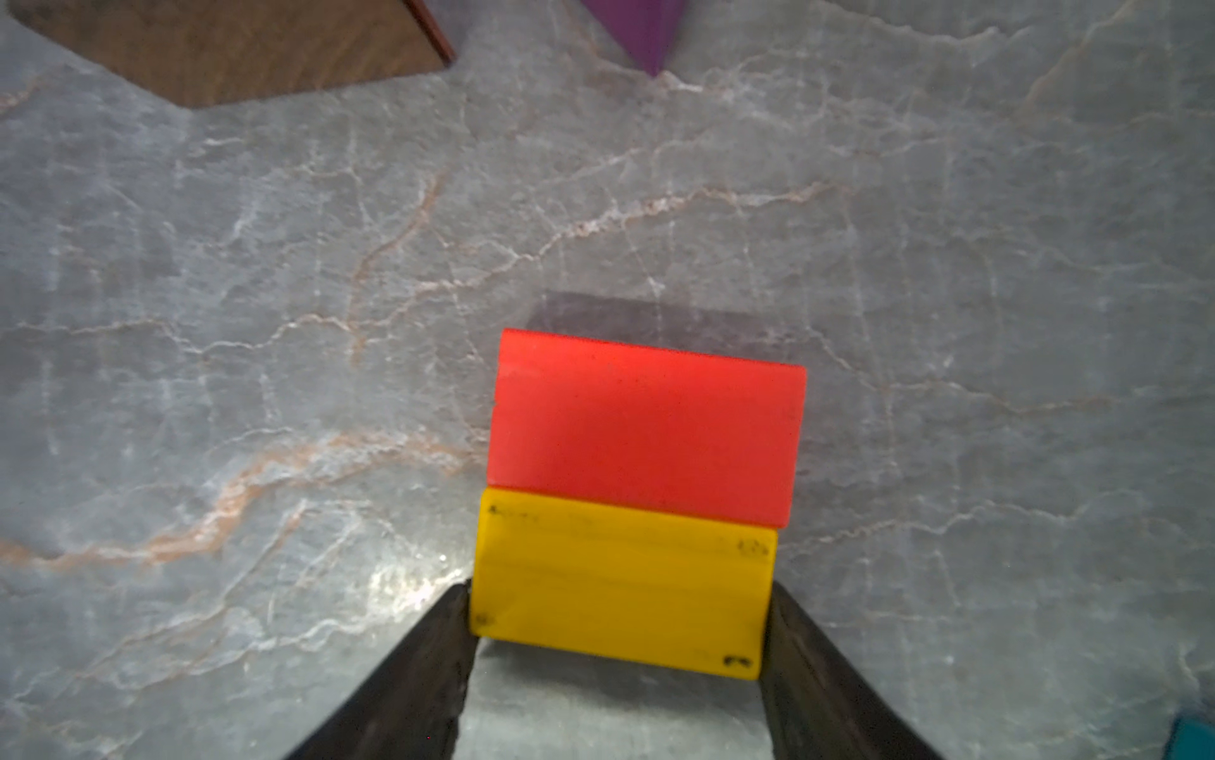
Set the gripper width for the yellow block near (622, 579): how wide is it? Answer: roughly 2.8 centimeters
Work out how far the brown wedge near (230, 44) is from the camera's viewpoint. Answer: Approximately 8.4 centimeters.
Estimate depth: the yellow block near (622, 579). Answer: Maybe 8.2 centimeters.
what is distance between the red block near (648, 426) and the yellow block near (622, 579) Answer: Looks like 2.8 centimeters.
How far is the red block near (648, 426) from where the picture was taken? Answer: I'd estimate 8.0 centimeters.
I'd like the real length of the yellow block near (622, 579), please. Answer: My estimate is 5.7 centimeters.
